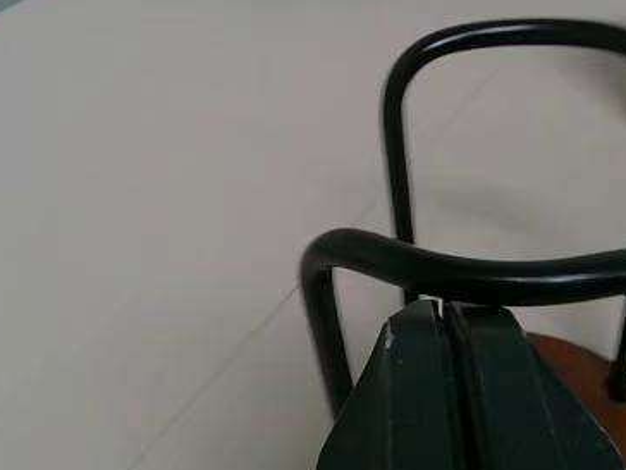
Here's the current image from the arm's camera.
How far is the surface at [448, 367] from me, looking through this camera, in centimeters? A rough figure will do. Measured from the camera, the surface at [448, 367] is 8 centimeters away.
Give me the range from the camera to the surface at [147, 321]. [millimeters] Looking through the camera, the surface at [147, 321] is about 279 millimeters away.
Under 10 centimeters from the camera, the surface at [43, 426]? no
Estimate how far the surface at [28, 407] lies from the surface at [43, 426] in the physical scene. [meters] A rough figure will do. Straight-line distance, the surface at [43, 426] to the surface at [28, 407]: 0.01 meters.
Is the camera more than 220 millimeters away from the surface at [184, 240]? yes
